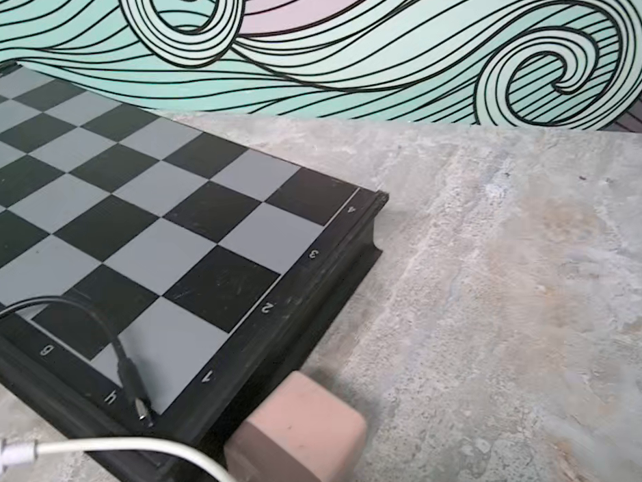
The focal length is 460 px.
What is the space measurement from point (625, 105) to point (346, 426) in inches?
16.13

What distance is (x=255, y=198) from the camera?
258 mm

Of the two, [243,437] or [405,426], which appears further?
[405,426]

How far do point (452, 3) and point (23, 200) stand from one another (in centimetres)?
35.5

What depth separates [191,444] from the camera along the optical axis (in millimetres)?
155

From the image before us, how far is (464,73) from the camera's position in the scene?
432 millimetres

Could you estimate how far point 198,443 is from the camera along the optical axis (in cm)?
15.7

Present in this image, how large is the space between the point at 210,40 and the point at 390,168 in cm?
20.8

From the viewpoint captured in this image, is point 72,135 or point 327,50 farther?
point 327,50

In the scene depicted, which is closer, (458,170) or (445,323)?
(445,323)

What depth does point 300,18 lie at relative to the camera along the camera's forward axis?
41.6 cm

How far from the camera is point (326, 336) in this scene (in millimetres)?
242

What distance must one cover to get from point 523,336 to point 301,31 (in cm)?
30.7

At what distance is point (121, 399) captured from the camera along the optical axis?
6.56 inches

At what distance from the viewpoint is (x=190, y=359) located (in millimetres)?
180

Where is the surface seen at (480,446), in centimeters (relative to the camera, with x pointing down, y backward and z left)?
(8.6, -20.3, -7.1)

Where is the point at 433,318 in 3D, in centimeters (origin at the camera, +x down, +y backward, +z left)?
(4.0, -25.5, -6.1)
